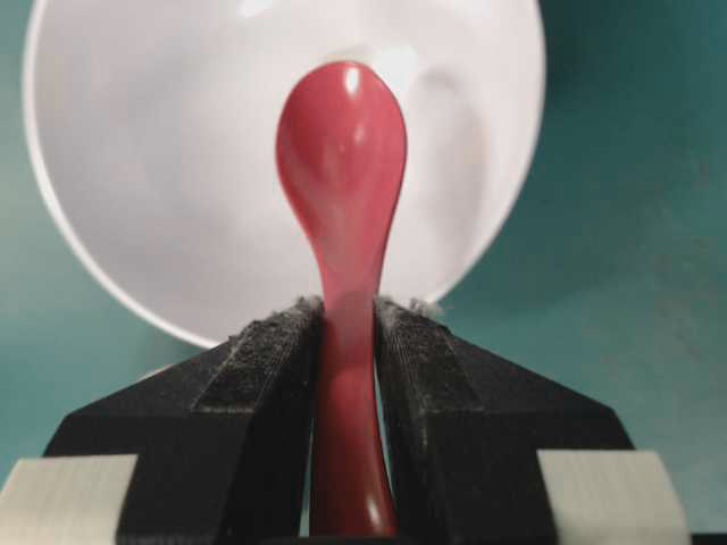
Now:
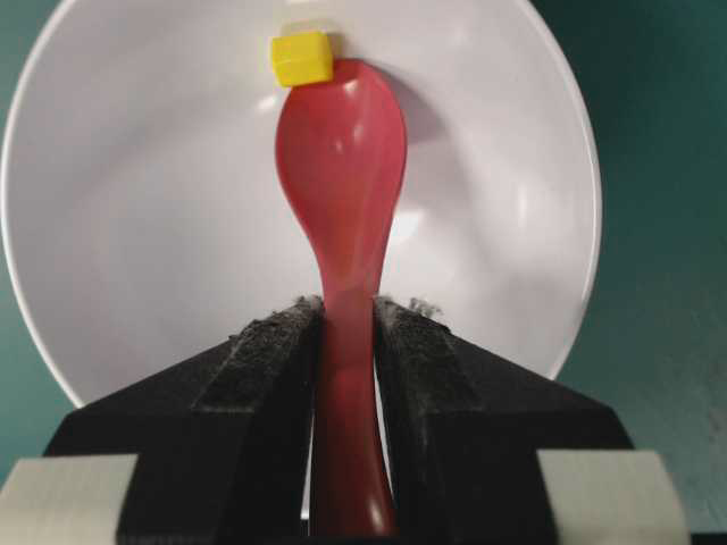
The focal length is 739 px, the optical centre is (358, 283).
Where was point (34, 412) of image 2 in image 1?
[44, 267]
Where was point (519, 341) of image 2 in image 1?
[474, 162]
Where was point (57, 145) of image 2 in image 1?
out of view
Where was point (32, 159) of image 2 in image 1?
out of view
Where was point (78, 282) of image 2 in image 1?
[79, 116]
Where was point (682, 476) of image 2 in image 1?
[630, 310]
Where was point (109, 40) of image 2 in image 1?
out of view
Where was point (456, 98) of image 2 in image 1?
out of view
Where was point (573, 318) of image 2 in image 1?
[517, 129]
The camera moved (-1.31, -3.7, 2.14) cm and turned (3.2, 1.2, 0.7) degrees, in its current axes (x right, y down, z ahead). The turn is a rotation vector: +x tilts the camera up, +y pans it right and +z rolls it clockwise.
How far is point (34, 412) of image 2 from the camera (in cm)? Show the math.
Same point in image 1: (44, 267)
Lens distortion: small
With the camera's turn undone = (44, 267) rotated by (-3.2, -1.2, -0.7) degrees = (25, 312)
Parallax in y = 312 − 412 = -100 px
Pixels from centre = 312 − 283 = 29 px
Depth = (focal length × move down − pixels from centre × move ahead) ÷ parallax = (739 × (-3.7) − 29 × 2.14) ÷ (-100) = (-2734.3 − 62.06) ÷ (-100) = -2796.36 ÷ (-100) = 28.0 cm
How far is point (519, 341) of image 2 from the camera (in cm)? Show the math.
Same point in image 1: (474, 162)
Lens distortion: small
With the camera's turn undone = (474, 162) rotated by (-3.2, -1.2, -0.7) degrees = (456, 203)
Parallax in y = 203 − 341 = -138 px
Pixels from centre = 203 − 283 = -80 px
Depth = (focal length × move down − pixels from centre × move ahead) ÷ parallax = (739 × (-3.7) − (-80) × 2.14) ÷ (-138) = (-2734.3 − (-171.2)) ÷ (-138) = -2563.1 ÷ (-138) = 18.6 cm
